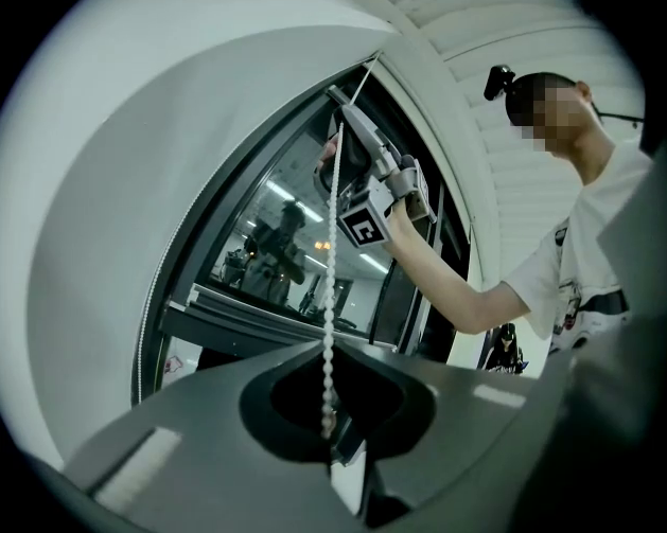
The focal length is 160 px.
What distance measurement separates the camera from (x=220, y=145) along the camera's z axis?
229mm

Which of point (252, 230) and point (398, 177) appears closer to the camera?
point (398, 177)

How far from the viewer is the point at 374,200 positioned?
0.163 m

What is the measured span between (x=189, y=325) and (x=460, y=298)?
1.611ft

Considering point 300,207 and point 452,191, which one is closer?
point 300,207

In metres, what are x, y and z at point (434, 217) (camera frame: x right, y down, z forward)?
(0.534, -0.258, 0.750)

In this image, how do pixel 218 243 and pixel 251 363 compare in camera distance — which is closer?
pixel 251 363

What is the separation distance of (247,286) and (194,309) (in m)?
0.117

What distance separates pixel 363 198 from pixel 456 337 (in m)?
1.527

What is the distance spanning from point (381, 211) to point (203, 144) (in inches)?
13.77

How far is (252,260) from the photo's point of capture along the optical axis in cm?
33.2

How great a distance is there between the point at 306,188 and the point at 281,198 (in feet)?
0.266

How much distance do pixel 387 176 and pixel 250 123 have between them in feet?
1.067

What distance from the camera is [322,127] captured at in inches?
16.58

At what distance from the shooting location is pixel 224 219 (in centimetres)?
26.5

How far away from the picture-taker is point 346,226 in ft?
0.662

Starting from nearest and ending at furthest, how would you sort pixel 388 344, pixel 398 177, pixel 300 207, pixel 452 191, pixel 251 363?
pixel 251 363
pixel 398 177
pixel 300 207
pixel 388 344
pixel 452 191

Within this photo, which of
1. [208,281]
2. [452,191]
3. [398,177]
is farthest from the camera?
[452,191]

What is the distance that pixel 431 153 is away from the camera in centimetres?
72.6

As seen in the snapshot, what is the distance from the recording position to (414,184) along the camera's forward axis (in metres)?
0.181

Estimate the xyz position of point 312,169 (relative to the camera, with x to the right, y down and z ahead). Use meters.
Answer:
(-0.059, -0.275, 0.407)

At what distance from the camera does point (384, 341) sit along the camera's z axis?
595mm

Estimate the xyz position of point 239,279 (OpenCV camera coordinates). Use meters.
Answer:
(-0.202, 0.028, 0.314)
